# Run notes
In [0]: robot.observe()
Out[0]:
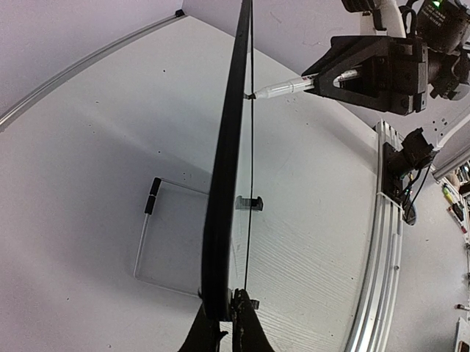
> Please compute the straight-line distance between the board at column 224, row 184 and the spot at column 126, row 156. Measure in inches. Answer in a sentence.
The segment joining the board at column 224, row 184 and the spot at column 126, row 156 has a length of 14.2 inches.
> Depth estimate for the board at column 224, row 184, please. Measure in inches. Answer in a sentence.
From the lens, the board at column 224, row 184 is about 2.3 inches away.
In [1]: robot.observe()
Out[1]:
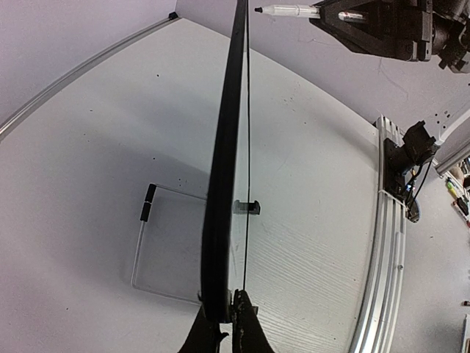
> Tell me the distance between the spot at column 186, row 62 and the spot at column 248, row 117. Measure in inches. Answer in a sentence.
Going straight from the spot at column 186, row 62 to the spot at column 248, row 117 covers 8.2 inches.
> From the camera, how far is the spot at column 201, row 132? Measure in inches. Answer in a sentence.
The spot at column 201, row 132 lies at roughly 17.8 inches from the camera.
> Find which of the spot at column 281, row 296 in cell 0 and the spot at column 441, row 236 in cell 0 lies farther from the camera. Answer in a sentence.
Depth comparison of the spot at column 281, row 296 in cell 0 and the spot at column 441, row 236 in cell 0: the farther is the spot at column 441, row 236 in cell 0.
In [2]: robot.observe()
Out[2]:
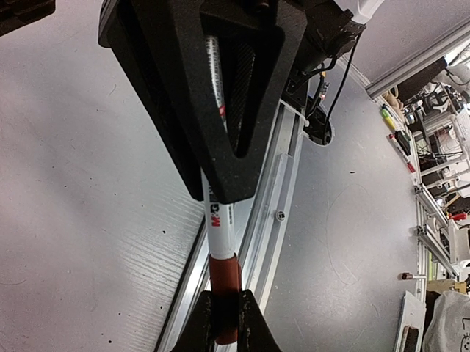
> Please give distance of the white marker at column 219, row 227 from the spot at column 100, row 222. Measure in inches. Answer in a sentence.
Measured in 3D, the distance from the white marker at column 219, row 227 to the spot at column 100, row 222 is 6.1 inches.
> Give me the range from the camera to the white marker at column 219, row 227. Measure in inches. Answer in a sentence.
The camera sees the white marker at column 219, row 227 at a depth of 3.3 inches.
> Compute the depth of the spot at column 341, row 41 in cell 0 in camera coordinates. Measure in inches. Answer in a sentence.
The spot at column 341, row 41 in cell 0 is at a depth of 7.5 inches.
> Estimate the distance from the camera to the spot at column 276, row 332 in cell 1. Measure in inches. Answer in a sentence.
Looking through the camera, the spot at column 276, row 332 in cell 1 is about 11.9 inches away.
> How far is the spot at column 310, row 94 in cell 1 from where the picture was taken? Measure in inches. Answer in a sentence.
The z-distance from the camera to the spot at column 310, row 94 in cell 1 is 24.7 inches.
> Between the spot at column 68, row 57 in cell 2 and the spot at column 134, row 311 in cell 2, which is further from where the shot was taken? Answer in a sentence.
Between the spot at column 68, row 57 in cell 2 and the spot at column 134, row 311 in cell 2, the one that lies farther from the camera is the spot at column 68, row 57 in cell 2.
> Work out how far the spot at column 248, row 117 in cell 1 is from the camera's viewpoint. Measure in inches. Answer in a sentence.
The distance between the lens and the spot at column 248, row 117 in cell 1 is 19.9 inches.
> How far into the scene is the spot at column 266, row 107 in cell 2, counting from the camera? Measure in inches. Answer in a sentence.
The depth of the spot at column 266, row 107 in cell 2 is 3.4 inches.
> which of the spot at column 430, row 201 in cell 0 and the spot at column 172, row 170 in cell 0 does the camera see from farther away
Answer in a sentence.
Between the spot at column 430, row 201 in cell 0 and the spot at column 172, row 170 in cell 0, the object deeper in the scene is the spot at column 430, row 201 in cell 0.
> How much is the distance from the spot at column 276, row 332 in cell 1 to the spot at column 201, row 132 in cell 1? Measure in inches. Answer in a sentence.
distance from the spot at column 276, row 332 in cell 1 to the spot at column 201, row 132 in cell 1 is roughly 14.0 inches
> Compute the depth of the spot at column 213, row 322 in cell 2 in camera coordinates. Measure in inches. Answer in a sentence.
The range from the camera to the spot at column 213, row 322 in cell 2 is 3.2 inches.
